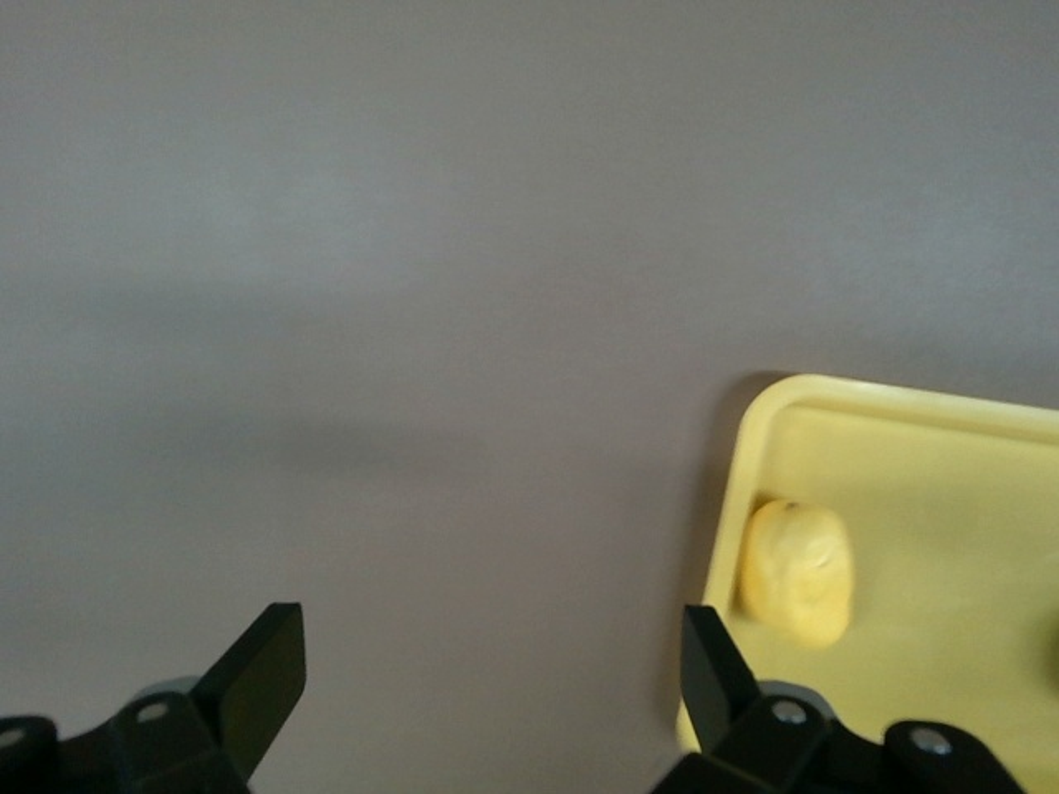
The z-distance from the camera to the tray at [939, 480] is 15 inches.
